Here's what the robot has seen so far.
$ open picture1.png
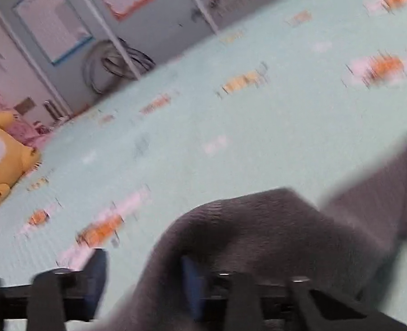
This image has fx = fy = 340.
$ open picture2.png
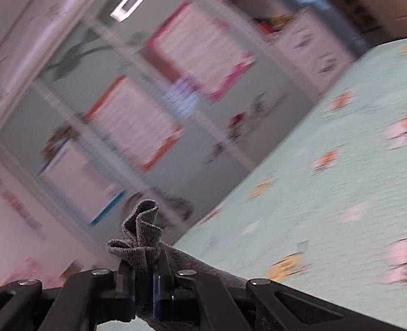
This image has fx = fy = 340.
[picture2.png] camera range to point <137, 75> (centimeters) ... 231.7
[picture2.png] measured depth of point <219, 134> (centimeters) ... 236.8
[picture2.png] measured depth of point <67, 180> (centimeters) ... 251.3
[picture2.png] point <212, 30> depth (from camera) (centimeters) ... 220.0
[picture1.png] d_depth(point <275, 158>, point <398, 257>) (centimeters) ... 21.1
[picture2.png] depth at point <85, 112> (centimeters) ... 240.4
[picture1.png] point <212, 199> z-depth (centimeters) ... 43.1
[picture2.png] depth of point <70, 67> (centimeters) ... 233.2
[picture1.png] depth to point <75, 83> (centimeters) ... 248.9
